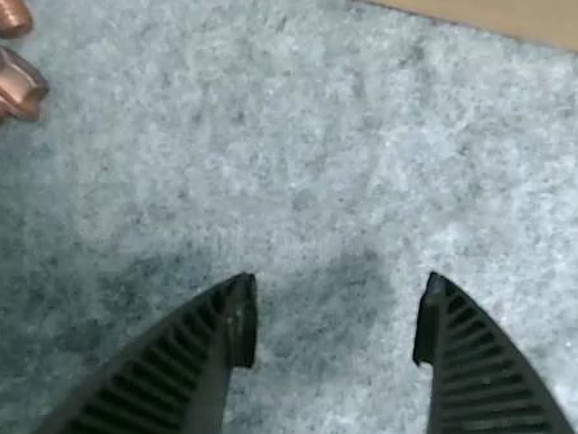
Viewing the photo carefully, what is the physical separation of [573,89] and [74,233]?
13.9 centimetres

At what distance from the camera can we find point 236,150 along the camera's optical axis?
0.503 ft

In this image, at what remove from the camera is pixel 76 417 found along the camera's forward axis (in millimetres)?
84

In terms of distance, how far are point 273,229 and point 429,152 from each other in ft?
0.15

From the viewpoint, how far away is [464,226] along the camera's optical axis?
153 millimetres

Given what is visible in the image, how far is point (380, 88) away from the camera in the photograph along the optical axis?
15.5 cm

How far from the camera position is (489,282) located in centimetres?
15.2

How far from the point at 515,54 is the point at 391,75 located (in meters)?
0.04

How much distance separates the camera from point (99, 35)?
15.5 cm

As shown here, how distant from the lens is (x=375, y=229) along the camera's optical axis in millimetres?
153

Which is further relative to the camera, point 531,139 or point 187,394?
point 531,139

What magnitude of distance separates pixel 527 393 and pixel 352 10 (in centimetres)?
10.7

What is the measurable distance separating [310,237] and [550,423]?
0.08 m

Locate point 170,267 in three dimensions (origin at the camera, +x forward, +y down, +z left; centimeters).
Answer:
(15.1, 1.3, 3.0)

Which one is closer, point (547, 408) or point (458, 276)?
point (547, 408)

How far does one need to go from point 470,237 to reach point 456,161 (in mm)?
21

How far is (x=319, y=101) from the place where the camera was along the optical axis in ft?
0.51

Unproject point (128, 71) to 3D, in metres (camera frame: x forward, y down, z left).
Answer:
(0.155, -0.039, 0.043)

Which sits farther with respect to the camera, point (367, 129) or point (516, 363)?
point (367, 129)

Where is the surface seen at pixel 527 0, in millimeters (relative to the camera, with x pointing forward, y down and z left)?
(133, -51, -56)

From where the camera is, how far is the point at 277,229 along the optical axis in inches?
6.01
